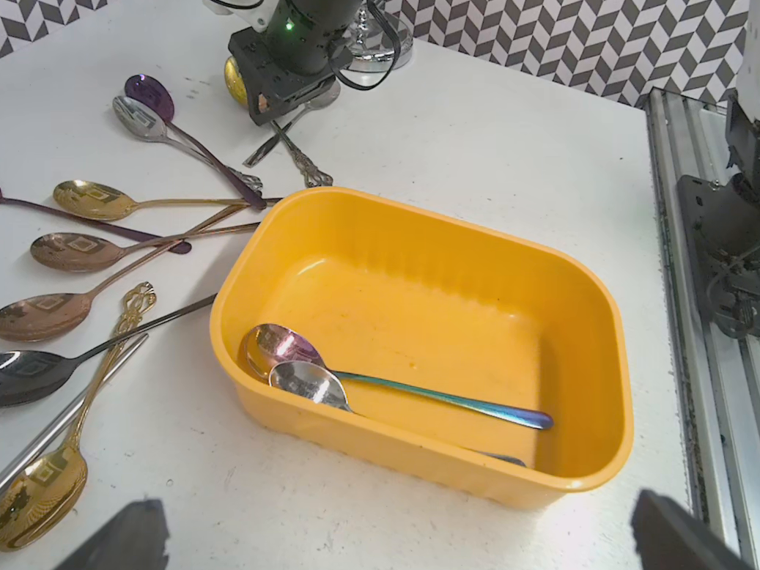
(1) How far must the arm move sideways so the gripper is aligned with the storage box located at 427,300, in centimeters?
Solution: right 4.6
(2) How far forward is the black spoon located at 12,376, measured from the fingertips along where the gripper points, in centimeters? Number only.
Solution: 15.4
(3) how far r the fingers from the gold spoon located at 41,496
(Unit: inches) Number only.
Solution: 9.4
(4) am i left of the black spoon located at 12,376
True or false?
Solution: False.
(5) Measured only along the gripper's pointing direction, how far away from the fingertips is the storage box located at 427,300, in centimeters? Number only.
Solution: 25.4
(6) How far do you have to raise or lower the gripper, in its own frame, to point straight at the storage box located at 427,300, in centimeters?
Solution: down 13.3
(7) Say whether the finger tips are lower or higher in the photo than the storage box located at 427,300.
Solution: Lower.
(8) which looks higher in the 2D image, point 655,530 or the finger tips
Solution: The finger tips.
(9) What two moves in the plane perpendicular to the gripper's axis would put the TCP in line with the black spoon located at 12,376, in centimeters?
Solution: left 20.6, down 11.3
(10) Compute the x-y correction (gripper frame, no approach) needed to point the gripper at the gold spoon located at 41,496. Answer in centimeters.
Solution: left 16.6, down 13.8
